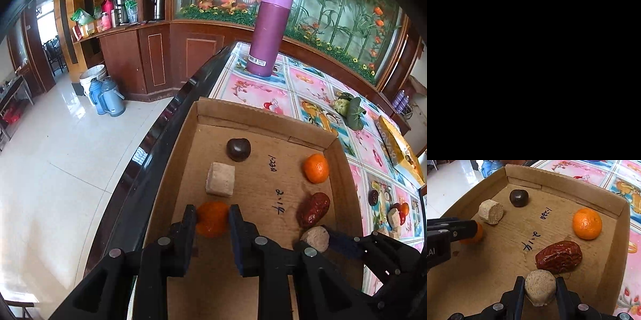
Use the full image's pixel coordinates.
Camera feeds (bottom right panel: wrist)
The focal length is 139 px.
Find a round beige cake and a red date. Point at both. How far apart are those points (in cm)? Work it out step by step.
Round beige cake: at (539, 287), depth: about 10.7 cm
Red date: at (559, 256), depth: about 12.2 cm
Difference in the image plane: about 2.9 cm
Depth difference = 12.2 - 10.7 = 1.5 cm
Total distance = sqrt(difference in the image plane^2 + depth difference^2) = sqrt(2.9^2 + 1.5^2) = 3.3 cm
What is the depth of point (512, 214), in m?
0.184
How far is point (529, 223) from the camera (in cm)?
17.3
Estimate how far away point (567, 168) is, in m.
0.264
